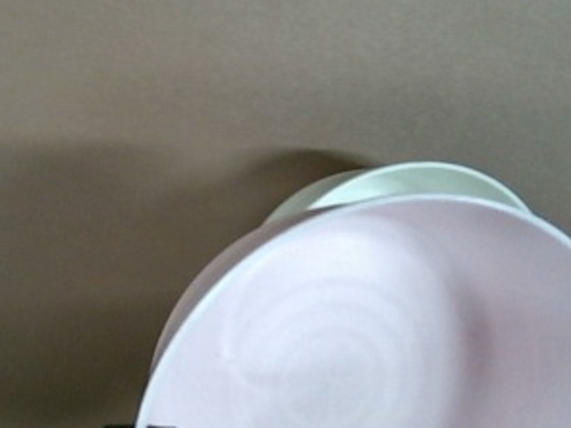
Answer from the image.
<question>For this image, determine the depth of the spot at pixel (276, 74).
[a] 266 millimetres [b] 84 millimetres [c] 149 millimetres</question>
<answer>[a]</answer>
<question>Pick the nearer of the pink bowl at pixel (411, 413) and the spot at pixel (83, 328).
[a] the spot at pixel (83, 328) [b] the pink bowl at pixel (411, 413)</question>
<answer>[b]</answer>
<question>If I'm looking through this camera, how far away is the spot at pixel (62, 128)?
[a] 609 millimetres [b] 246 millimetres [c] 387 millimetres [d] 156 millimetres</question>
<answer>[b]</answer>
